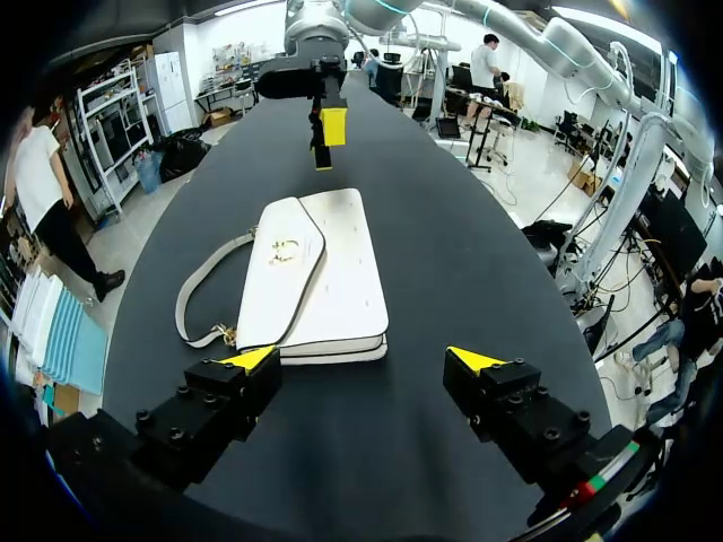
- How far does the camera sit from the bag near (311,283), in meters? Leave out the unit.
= 0.206
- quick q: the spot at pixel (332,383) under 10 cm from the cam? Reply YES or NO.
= NO
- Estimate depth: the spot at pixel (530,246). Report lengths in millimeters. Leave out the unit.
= 328
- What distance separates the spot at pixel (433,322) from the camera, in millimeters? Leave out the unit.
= 249
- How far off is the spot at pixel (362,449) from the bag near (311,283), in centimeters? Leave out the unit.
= 15.8
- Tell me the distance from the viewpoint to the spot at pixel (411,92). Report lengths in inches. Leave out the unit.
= 144.7
